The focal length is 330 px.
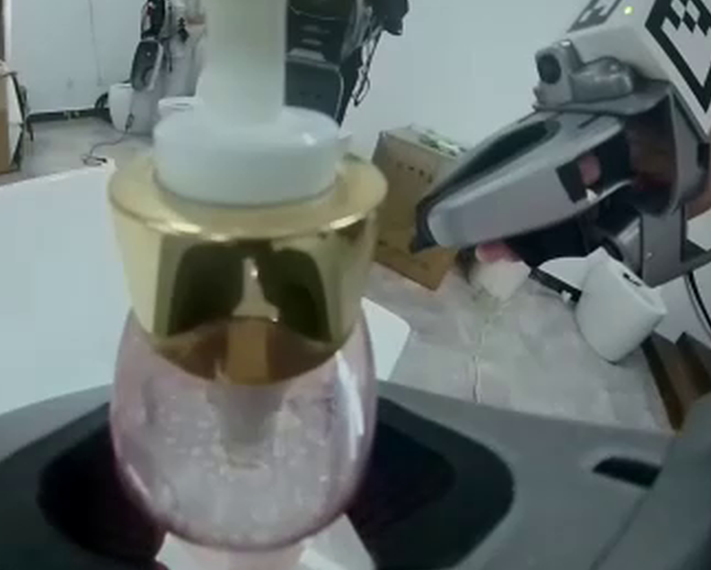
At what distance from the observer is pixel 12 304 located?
0.483 m

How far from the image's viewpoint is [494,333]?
5.876 feet

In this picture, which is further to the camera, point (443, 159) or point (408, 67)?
point (408, 67)

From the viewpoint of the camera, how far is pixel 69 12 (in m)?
1.739

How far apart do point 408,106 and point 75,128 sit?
3.045 m

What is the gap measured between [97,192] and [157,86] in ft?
8.899

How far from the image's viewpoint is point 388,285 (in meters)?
1.819

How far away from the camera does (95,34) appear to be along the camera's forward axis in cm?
211.6

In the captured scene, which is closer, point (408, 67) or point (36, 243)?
point (36, 243)

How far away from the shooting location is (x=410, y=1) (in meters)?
1.944

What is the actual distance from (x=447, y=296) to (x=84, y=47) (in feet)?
13.417

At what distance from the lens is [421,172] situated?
64.64 inches

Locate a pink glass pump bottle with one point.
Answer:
(243, 412)

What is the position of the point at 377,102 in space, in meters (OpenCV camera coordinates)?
(0.234, -1.382, 2.380)

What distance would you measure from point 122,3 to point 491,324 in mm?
4492

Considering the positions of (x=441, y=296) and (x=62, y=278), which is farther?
(x=441, y=296)

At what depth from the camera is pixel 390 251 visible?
1.881 meters

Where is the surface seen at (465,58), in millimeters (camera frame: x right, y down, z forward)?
(862, -1507, 2052)
